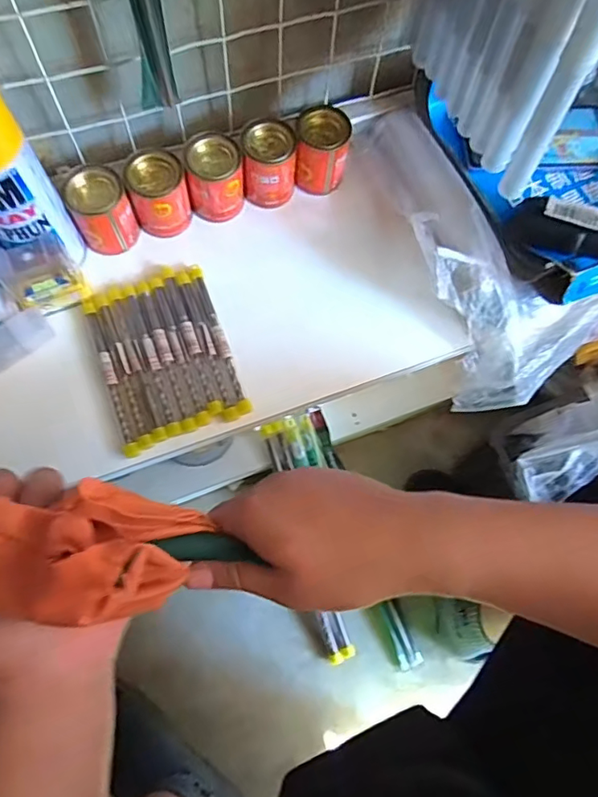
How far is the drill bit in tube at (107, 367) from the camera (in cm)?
48.6
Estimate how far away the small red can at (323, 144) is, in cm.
54.3
